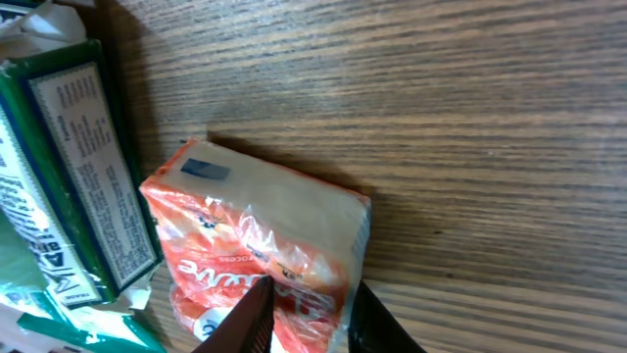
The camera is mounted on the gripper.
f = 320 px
The camera's distance to the surface at (21,30) comes out to 2.9 inches.
Between the surface at (189,213) and the surface at (447,332), the object deeper in the scene is the surface at (447,332).
The distance between the lens and the surface at (584,216) is 2.5 inches.
Looking through the camera, the surface at (364,26) is about 2.4 inches away.
The camera sees the surface at (317,69) at a depth of 2.7 inches.
